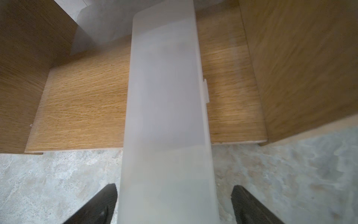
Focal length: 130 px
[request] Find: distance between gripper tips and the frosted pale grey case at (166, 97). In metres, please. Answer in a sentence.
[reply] Measured at the fingertips, my distance to the frosted pale grey case at (166, 97) is 0.068m.
